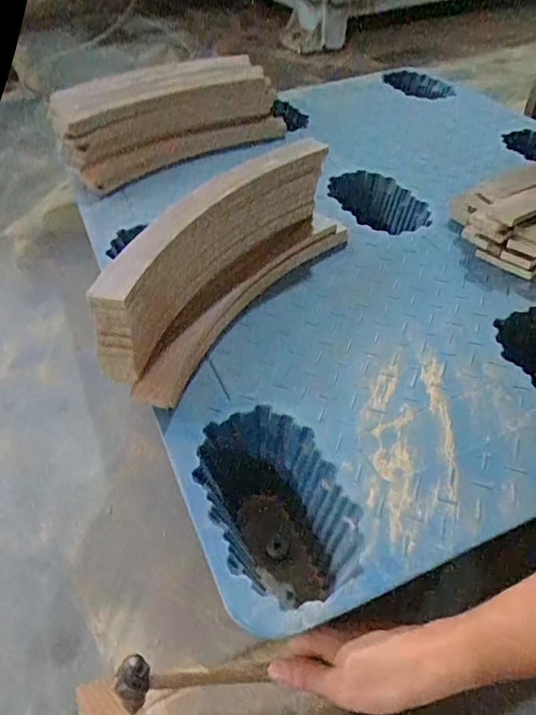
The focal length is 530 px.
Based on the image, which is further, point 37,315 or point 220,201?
point 37,315

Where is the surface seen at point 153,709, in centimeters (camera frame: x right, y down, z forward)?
(-11.6, 35.6, 53.6)

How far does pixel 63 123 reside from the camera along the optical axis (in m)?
1.030

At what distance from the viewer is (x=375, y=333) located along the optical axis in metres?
0.714

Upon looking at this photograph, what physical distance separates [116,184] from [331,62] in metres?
1.102

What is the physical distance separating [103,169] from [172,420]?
1.969 ft

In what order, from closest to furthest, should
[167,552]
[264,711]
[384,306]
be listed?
[264,711]
[167,552]
[384,306]

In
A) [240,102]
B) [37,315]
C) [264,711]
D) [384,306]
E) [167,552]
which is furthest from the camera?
[240,102]

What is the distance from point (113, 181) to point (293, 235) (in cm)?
40.7

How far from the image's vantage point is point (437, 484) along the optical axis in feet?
1.806

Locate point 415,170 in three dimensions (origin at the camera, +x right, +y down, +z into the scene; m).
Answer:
(0.298, -0.380, 1.073)

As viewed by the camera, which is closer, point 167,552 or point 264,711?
point 264,711

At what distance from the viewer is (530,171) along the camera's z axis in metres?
0.818

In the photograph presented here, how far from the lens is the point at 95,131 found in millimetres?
961

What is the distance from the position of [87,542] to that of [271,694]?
0.948ft

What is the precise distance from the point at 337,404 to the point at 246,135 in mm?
775

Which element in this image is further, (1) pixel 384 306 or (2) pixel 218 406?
(1) pixel 384 306

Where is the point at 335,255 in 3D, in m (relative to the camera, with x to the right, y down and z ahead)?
(0.108, -0.164, 0.851)

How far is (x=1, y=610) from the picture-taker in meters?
0.616

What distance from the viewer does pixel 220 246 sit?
0.727 m

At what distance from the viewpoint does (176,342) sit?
664 millimetres

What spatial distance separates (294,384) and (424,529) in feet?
0.737

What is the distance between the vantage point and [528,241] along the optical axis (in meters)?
0.773
